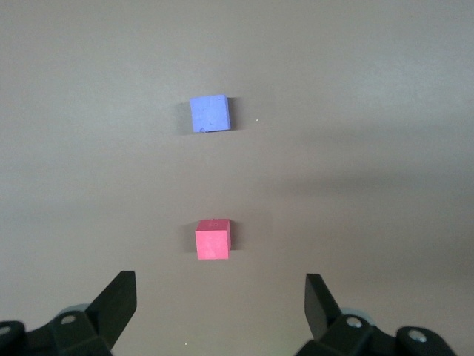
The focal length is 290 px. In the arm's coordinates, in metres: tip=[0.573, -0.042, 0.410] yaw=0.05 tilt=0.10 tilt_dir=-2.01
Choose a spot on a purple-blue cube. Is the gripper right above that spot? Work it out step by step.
Purple-blue cube: pixel (209, 110)
Where the gripper would land: (243, 176)
Error right in the image ≈ -0.052 m
Error up in the image ≈ 0.124 m
Image right, in the arm's axes = (cos(yaw), sin(yaw)) = (cos(0.05), sin(0.05)) = (0.999, 0.050)
Image up, in the arm's axes = (-sin(yaw), cos(yaw)) = (-0.050, 0.999)
Move = error right · image right + error up · image up = -0.052 · (0.999, 0.050) + 0.124 · (-0.050, 0.999) = (-0.058, 0.121) m
Target = tip + move = (0.573, -0.042) + (-0.058, 0.121) = (0.515, 0.079) m
Length of the move = √((-0.058)² + 0.121²) = 0.134 m
Lined up (within 0.02 m)? 0.134 ≥ 0.02, so no
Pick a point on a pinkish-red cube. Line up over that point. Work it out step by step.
Pinkish-red cube: pixel (212, 231)
Where the gripper would land: (243, 176)
Error right in the image ≈ -0.058 m
Error up in the image ≈ -0.096 m
Image right, in the arm's axes = (cos(yaw), sin(yaw)) = (cos(0.05), sin(0.05)) = (0.999, 0.050)
Image up, in the arm's axes = (-sin(yaw), cos(yaw)) = (-0.050, 0.999)
Move = error right · image right + error up · image up = -0.058 · (0.999, 0.050) + (-0.096) · (-0.050, 0.999) = (-0.053, -0.099) m
Target = tip + move = (0.573, -0.042) + (-0.053, -0.099) = (0.520, -0.141) m
Length of the move = √((-0.053)² + (-0.099)²) = 0.112 m
Lined up to begin with (within 0.02 m)? 0.112 ≥ 0.02, so no
